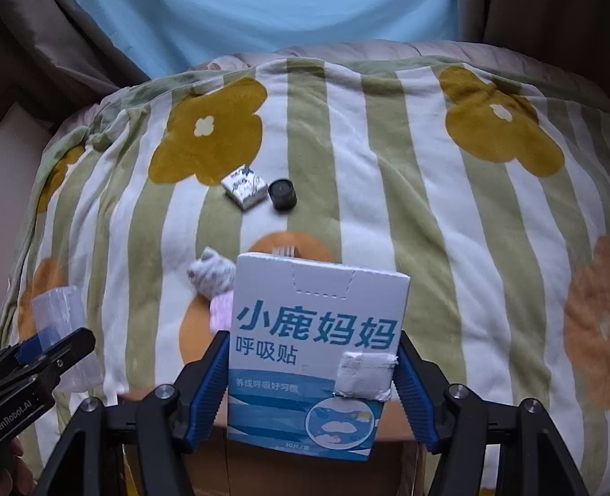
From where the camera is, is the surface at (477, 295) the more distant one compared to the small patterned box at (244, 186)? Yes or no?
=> no
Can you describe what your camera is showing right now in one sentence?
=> A gripper is holding a white and blue box with Chinese writing above a striped, flower-patterned bedspread that has a few small items lying on it.
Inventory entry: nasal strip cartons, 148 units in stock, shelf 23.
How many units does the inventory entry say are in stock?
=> 148 units
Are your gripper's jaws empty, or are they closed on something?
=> Closed on something
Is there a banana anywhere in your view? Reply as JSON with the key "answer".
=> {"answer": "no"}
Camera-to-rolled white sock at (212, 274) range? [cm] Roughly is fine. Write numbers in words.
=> thirty-three centimetres
